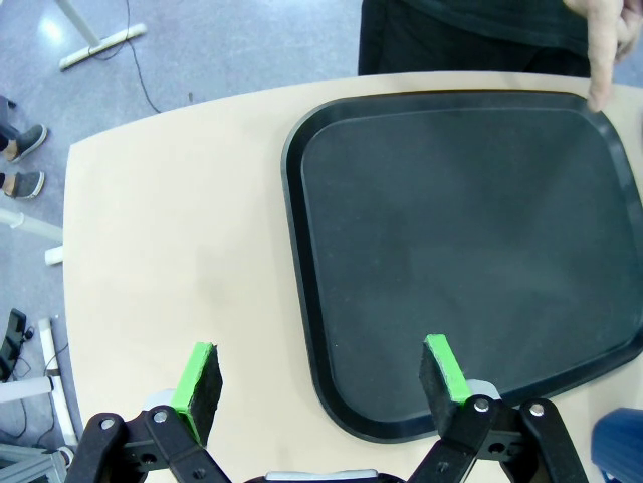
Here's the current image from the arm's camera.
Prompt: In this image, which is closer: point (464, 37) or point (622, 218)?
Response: point (622, 218)

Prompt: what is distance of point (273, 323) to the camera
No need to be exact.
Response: about 26 cm

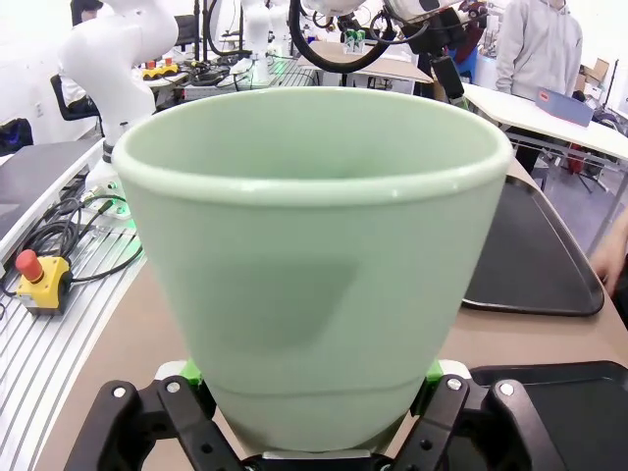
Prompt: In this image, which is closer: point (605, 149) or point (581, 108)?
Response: point (605, 149)

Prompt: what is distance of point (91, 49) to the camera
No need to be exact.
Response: about 41 cm

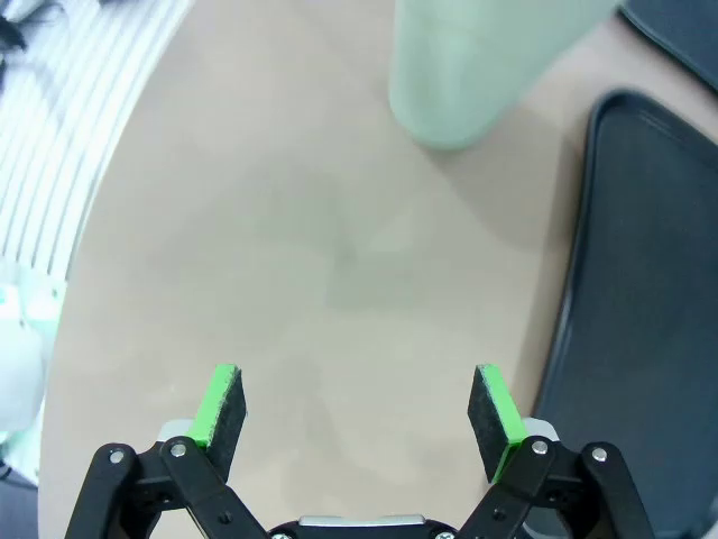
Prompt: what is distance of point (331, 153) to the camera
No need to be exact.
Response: about 23 cm

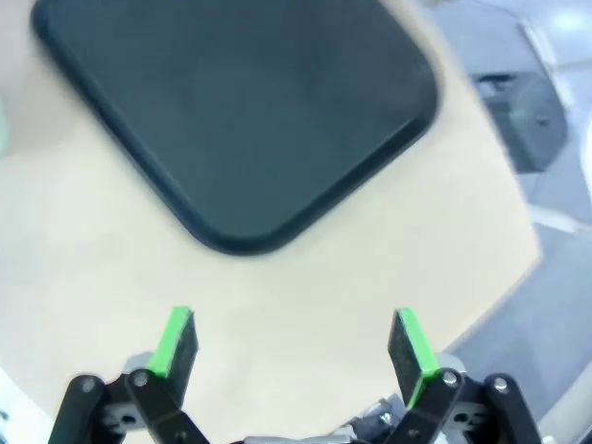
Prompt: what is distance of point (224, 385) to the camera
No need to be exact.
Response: about 32 cm

